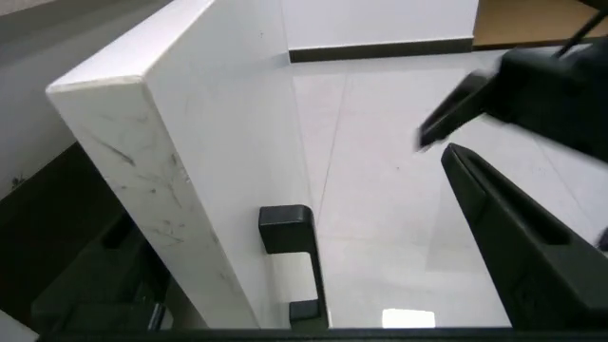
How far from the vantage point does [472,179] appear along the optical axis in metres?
0.106

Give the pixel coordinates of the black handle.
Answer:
[290,237]

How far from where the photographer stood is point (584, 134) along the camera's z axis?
17.1 centimetres

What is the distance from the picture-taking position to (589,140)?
0.171 meters

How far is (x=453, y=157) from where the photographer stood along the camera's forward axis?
11.9 centimetres

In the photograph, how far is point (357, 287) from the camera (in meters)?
0.764

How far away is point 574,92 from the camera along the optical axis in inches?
6.61

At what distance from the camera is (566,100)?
0.562 feet
